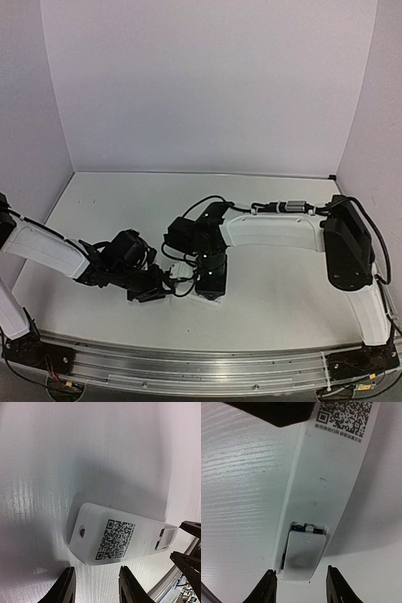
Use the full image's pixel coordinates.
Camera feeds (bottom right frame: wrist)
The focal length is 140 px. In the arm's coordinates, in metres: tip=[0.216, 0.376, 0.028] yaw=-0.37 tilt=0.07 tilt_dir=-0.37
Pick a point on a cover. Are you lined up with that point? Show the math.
Cover: at (303, 552)
Spot straight below the gripper: (300, 566)
Error right in the image ≈ 0.003 m
Error up in the image ≈ 0.015 m
Image right, in the arm's axes = (cos(yaw), sin(yaw)) = (cos(-0.37), sin(-0.37)) = (0.932, -0.362)
Image up, in the arm's axes = (-sin(yaw), cos(yaw)) = (0.362, 0.932)
Move = error right × image right + error up × image up = 0.003 × (0.932, -0.362) + 0.015 × (0.362, 0.932) = (0.008, 0.013) m
Target = tip + move = (0.216, 0.376) + (0.008, 0.013) = (0.224, 0.389) m
Length of the move = √(0.008² + 0.013²) = 0.015 m
Lined up (within 0.02 m)? 0.015 < 0.02, so yes
